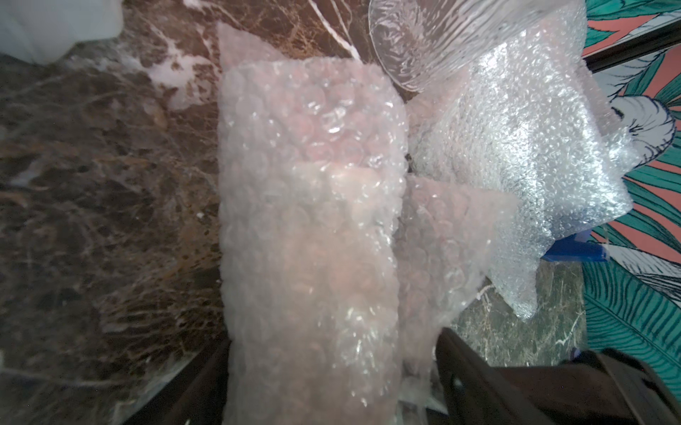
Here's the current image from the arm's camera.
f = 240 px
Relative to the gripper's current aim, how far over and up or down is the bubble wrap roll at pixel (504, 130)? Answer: 7.6 in to the right and 1.5 in up
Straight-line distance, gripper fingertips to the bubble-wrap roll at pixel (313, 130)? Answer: 3.0 in
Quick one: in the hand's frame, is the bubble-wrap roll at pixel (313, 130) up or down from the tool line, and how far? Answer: 2.9 in up
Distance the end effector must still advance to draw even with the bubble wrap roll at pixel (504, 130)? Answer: 8.5 in
